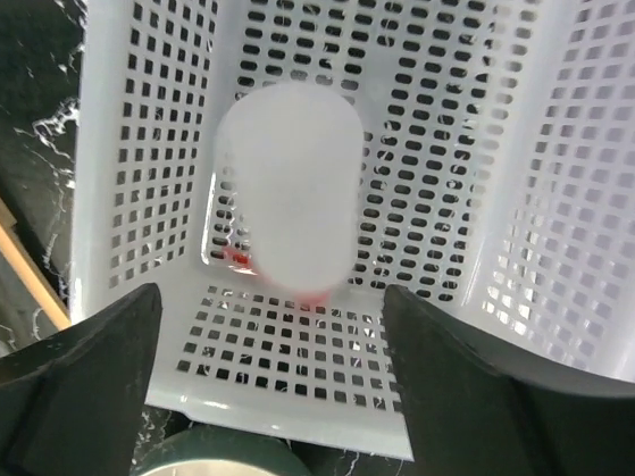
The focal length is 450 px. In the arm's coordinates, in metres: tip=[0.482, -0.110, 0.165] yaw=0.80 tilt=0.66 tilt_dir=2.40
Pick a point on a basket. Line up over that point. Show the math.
Basket: pixel (484, 69)
Spot straight below the gripper: (279, 217)
Error right in the image ≈ 0.127 m
Error up in the image ≈ 0.090 m
Image right, in the arm's axes = (cos(yaw), sin(yaw)) = (cos(0.80), sin(0.80)) = (0.697, 0.717)
Image up, in the arm's axes = (-sin(yaw), cos(yaw)) = (-0.717, 0.697)
Move = error right × image right + error up × image up = 0.127 × (0.697, 0.717) + 0.090 × (-0.717, 0.697) = (0.024, 0.154) m
Target = tip + move = (0.482, -0.110) + (0.024, 0.154) = (0.506, 0.044) m
Length of the move = √(0.024² + 0.154²) = 0.156 m
Lined up before the move (within 0.02 m)? 0.156 ≥ 0.02, so no
